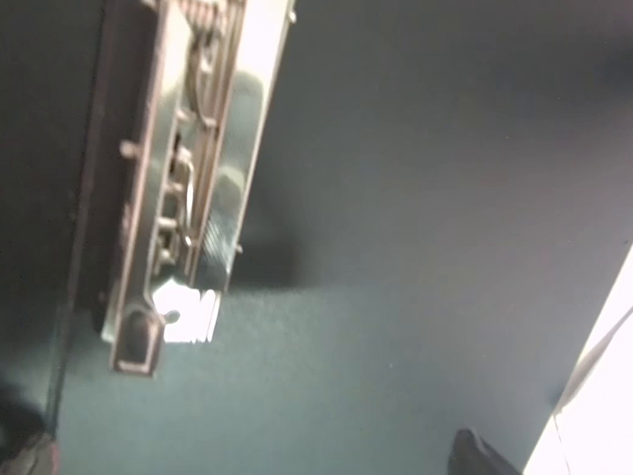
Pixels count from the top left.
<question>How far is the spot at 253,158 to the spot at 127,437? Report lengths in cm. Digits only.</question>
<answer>7.3</answer>
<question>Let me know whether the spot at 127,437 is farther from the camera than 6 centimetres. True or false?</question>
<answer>True</answer>
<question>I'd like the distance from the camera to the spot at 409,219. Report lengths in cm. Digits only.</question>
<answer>12.5</answer>
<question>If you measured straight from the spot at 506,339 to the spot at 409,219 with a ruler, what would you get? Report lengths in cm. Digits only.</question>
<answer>8.5</answer>
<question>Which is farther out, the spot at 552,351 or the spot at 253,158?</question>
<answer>spot at 552,351</answer>
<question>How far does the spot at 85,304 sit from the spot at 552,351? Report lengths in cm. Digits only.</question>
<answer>20.2</answer>
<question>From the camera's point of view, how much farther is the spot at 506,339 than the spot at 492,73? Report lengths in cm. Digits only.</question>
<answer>6.0</answer>
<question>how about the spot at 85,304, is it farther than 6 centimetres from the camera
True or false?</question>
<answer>True</answer>
